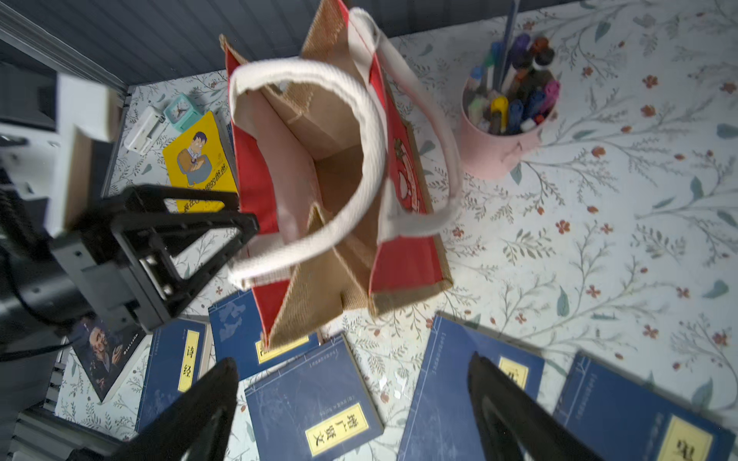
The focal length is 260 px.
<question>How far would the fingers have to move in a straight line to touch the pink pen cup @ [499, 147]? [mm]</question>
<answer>279 millimetres</answer>
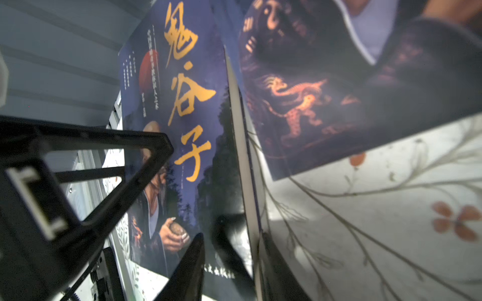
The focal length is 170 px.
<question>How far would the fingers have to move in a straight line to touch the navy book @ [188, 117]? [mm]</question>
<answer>77 millimetres</answer>
